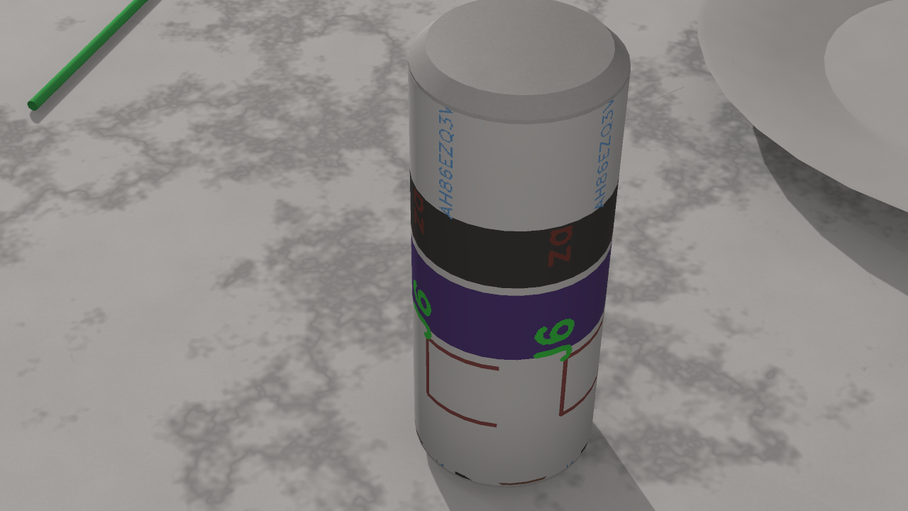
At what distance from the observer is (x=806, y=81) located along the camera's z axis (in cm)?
53.3

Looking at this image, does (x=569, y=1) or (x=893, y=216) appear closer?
(x=893, y=216)

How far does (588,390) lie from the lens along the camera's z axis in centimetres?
36.7

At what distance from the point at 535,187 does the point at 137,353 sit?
6.83 inches

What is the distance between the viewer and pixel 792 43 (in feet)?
1.816

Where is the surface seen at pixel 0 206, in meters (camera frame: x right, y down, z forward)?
(-0.165, -0.018, 0.479)

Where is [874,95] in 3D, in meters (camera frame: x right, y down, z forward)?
(0.170, -0.065, 0.531)

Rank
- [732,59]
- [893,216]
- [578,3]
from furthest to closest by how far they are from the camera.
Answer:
[578,3] → [732,59] → [893,216]

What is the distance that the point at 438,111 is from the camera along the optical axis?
0.302 meters

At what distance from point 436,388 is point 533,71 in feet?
0.332

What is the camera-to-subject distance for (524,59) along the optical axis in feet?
1.002

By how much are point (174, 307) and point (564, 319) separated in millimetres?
158

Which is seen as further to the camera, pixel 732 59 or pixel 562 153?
pixel 732 59

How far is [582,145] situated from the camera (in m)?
0.303

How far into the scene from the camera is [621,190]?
1.603ft

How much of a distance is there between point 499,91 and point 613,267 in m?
0.171

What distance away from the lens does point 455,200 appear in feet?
1.030
